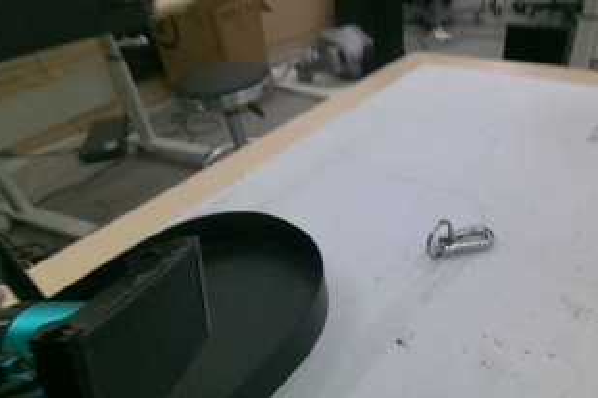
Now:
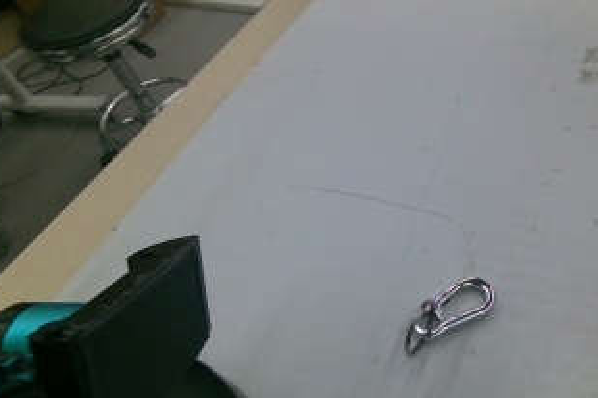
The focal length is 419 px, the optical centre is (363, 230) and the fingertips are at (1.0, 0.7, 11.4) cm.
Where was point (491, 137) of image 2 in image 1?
[514, 162]
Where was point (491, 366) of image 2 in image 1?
[483, 273]
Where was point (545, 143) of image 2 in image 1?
[552, 169]
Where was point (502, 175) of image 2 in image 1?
[517, 182]
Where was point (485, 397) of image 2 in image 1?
[475, 287]
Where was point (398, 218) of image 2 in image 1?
[437, 193]
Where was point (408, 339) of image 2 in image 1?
[430, 251]
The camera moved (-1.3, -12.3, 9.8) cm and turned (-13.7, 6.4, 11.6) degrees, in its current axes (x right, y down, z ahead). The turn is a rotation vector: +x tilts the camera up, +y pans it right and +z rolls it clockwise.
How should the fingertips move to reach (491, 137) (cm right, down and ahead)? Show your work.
Same point in image 1: (514, 162)
Lens distortion: small
Corrected for the turn = (514, 162) rotated by (13.7, -6.4, -11.6) degrees = (445, 31)
Parallax in y = 31 - 137 = -106 px
Pixels from centre = 31 - 230 = -199 px
Depth = (focal length * move down - pixels from centre * move ahead) / parallax = (419 * (-12.3) - (-199) * 9.8) / (-106) = (-5153.7 - (-1950.2)) / (-106) = -3203.5 / (-106) = 30.2 cm
Right of the camera = (x - centre x) * depth / focal length = (491 - 363) * 30.2 / 419 = 9.2 cm
Down from the camera = (y - centre y) * depth / focal length = (137 - 230) * 30.2 / 419 = -6.7 cm
From the fingertips = (right, down, depth) - fingertips = (9.2, -6.7, 30.2) - (1.0, 0.7, 11.4) = (8.2, -7.4, 18.8) cm
Between the fingers? no
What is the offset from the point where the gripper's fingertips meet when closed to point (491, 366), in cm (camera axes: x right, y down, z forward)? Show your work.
Same point in image 1: (483, 273)
Lens distortion: small
Corrected for the turn = (483, 273) rotated by (13.7, -6.4, -11.6) degrees = (431, 153)
Parallax in y = 153 - 366 = -213 px
Pixels from centre = 153 - 230 = -77 px
Depth = (focal length * move down - pixels from centre * move ahead) / parallax = (419 * (-12.3) - (-77) * 9.8) / (-213) = (-5153.7 - (-754.6)) / (-213) = -4399.1 / (-213) = 20.7 cm
Right of the camera = (x - centre x) * depth / focal length = (491 - 363) * 20.7 / 419 = 6.3 cm
Down from the camera = (y - centre y) * depth / focal length = (366 - 230) * 20.7 / 419 = 6.7 cm
From the fingertips = (right, down, depth) - fingertips = (6.3, 6.7, 20.7) - (1.0, 0.7, 11.4) = (5.3, 6.0, 9.3) cm
Between the fingers? no
